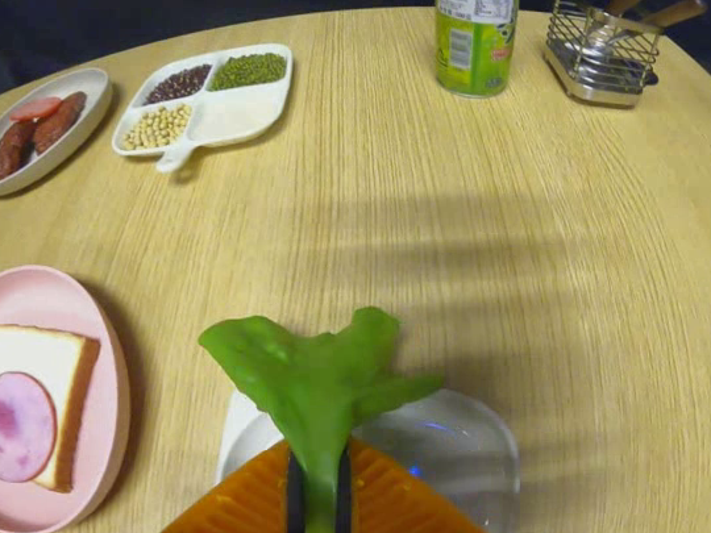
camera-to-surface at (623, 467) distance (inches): 6.5
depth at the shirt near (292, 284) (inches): not in this picture
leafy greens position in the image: (317, 375)
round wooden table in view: yes
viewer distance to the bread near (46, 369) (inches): 7.9
